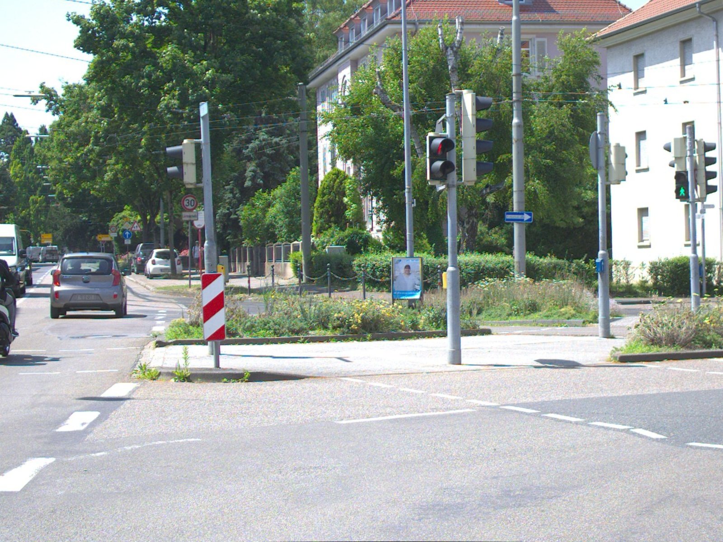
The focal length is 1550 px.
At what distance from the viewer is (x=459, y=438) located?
12.0 meters

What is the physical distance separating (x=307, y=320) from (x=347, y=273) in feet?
102

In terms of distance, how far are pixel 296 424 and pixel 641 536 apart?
17.5ft

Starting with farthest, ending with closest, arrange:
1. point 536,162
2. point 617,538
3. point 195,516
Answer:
1. point 536,162
2. point 195,516
3. point 617,538

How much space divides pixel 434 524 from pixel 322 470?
1984 mm

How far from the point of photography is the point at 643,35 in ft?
192

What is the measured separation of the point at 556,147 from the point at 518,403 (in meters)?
33.9

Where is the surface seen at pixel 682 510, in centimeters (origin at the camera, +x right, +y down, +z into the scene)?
(183, 136, 880)

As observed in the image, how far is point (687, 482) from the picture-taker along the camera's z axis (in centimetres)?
981

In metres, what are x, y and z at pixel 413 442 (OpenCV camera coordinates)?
(0.40, 1.30, 11.84)

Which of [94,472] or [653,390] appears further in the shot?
[653,390]

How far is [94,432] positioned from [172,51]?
146 feet

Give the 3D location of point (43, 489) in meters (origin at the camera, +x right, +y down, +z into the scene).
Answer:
(-2.00, 1.36, 9.75)

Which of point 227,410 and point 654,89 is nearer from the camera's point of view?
point 227,410

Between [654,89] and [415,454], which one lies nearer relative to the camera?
[415,454]

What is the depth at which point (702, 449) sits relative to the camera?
37.2 ft

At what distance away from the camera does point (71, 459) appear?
11.0m

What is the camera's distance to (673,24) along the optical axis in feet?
184

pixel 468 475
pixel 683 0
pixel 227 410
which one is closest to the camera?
pixel 468 475

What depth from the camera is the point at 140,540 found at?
796cm

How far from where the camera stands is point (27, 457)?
11194 millimetres

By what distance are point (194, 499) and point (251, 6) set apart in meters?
44.3

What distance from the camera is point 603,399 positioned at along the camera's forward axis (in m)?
14.9
